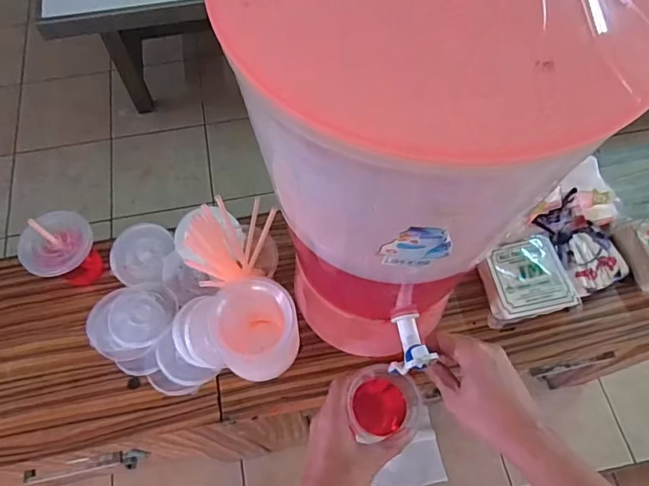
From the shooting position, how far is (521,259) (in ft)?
2.22

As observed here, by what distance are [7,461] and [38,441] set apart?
4.0cm

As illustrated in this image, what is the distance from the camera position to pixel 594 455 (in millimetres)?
1200

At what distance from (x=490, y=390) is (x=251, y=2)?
1.257 ft

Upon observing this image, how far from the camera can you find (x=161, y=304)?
2.186 feet

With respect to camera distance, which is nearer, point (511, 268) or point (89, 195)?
point (511, 268)

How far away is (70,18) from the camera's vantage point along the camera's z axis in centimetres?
124.4

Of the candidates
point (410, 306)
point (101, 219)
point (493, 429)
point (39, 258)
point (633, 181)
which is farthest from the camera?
point (101, 219)

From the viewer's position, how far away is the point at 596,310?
68.8 cm

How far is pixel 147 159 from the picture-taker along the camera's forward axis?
1529 millimetres

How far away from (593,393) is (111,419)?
110.2 cm

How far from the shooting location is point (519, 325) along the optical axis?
685mm

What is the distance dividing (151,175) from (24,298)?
0.83 m

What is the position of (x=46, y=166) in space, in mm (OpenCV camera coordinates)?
(-851, -235, 1523)

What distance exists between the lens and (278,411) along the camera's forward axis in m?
0.65

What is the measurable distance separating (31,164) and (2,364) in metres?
1.05

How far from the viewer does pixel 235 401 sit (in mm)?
651

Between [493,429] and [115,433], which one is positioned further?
[115,433]

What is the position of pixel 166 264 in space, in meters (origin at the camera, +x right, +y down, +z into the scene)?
(-0.220, 0.030, 0.692)

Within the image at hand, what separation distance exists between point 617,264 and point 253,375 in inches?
20.60

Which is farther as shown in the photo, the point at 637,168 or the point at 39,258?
the point at 637,168

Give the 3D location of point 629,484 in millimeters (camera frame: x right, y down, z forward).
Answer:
(713, 566, 1164)

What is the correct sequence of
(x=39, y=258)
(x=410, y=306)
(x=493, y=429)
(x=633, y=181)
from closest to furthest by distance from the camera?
(x=493, y=429) → (x=410, y=306) → (x=39, y=258) → (x=633, y=181)
